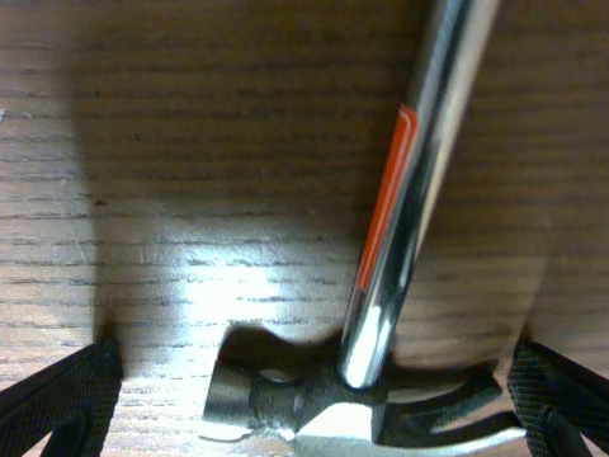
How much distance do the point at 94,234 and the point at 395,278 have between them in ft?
0.199

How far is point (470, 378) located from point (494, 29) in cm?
7.7

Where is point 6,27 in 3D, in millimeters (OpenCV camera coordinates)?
(-48, -33, 67)

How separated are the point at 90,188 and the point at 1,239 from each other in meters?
0.024

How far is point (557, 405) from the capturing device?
0.255 feet

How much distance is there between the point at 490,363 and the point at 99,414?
0.089 meters

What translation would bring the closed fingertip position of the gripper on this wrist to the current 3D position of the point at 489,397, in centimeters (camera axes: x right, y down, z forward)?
(4.2, 0.6, 0.1)

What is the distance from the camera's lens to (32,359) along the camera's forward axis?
0.099 m

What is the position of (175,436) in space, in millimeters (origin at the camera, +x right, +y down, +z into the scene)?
(-34, 56, 110)

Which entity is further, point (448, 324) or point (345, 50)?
point (448, 324)

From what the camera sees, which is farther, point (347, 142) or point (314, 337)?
point (314, 337)

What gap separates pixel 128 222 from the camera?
8.2cm

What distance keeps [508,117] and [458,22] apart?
0.063 ft

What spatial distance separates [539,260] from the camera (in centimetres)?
8.4

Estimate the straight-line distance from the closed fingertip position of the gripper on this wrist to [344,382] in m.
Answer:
0.009

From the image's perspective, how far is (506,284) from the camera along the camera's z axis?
0.285ft

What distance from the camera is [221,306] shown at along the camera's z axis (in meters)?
0.091

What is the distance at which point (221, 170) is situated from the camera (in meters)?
0.076

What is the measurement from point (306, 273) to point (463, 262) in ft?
0.107

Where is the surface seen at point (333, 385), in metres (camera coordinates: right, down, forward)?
(0.006, 0.034, 0.090)

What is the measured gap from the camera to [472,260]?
0.276 ft

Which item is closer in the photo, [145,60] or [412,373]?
[145,60]

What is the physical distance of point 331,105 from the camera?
0.232 ft

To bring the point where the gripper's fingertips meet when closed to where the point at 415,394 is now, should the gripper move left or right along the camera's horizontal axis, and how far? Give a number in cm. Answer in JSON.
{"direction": "right", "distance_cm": 2.6}
